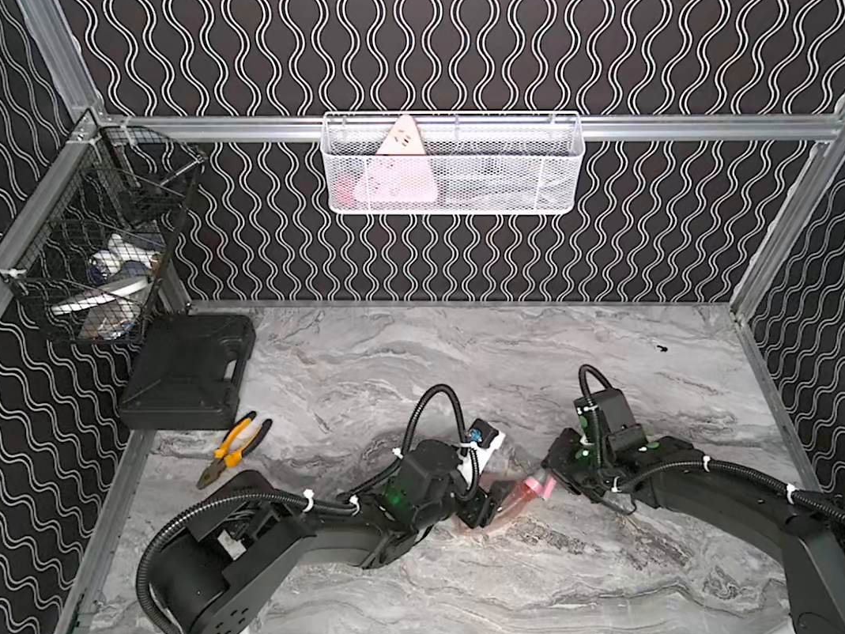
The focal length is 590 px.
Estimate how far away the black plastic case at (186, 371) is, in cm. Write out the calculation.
Opposite edges: (130, 371), (243, 371)
True size ~ 19.4 cm
Size in the image = 243 - 130 = 113 px
Depth = focal length * true size / size in the image = 590 * 19.4 / 113 = 101.3 cm
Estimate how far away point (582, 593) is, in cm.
86.2
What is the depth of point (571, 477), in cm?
83.5
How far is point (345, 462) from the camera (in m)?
1.001
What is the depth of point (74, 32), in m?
0.857
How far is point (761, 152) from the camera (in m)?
1.006
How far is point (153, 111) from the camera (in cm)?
95.1
